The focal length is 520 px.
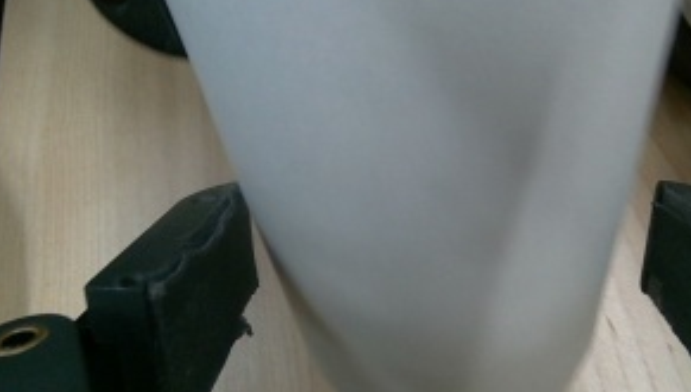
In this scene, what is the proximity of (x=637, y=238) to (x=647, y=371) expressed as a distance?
0.132ft

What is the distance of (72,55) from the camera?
0.24 meters

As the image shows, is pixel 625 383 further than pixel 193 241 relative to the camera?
Yes

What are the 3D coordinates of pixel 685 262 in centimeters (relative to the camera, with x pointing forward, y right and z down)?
(7.6, 5.4, 1.1)

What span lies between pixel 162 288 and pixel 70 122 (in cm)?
18.0

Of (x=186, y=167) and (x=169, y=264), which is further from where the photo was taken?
(x=186, y=167)

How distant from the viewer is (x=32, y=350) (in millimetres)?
66

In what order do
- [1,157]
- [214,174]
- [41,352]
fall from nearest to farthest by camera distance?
[41,352]
[214,174]
[1,157]

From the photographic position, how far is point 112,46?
0.768 feet

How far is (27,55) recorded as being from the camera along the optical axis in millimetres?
241

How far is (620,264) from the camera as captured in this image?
152 mm

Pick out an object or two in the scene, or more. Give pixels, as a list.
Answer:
- cup [428,136]

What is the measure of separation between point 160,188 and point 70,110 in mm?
60

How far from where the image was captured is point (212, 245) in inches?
3.12

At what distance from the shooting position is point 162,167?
0.20 m

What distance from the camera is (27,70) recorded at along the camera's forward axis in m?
0.24

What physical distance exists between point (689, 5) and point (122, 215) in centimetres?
21.4

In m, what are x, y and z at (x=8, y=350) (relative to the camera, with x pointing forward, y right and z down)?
(0.067, -0.040, 0.018)
